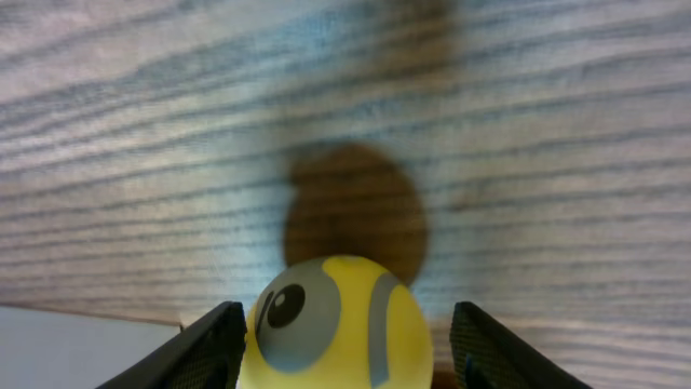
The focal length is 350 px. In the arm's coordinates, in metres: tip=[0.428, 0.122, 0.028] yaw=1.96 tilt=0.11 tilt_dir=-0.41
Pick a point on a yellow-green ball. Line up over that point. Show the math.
Yellow-green ball: pixel (339, 333)
Where the gripper would land: (341, 321)
Offset right in the picture ≈ 0.000 m
Offset up in the picture ≈ 0.003 m
Picture right, in the arm's axes = (cos(yaw), sin(yaw)) = (cos(1.96), sin(1.96)) = (-0.379, 0.925)
Picture up, in the arm's axes = (-sin(yaw), cos(yaw)) = (-0.925, -0.379)
Move = offset right · picture right + offset up · picture up = 0.000 · (-0.379, 0.925) + 0.003 · (-0.925, -0.379) = (-0.003, -0.001) m
Target = tip + move = (0.428, 0.122) + (-0.003, -0.001) = (0.425, 0.121) m
Distance to move = √((-0.003)² + (-0.001)²) = 0.003 m
Lined up to begin with (within 0.02 m)? 0.003 < 0.02, so yes
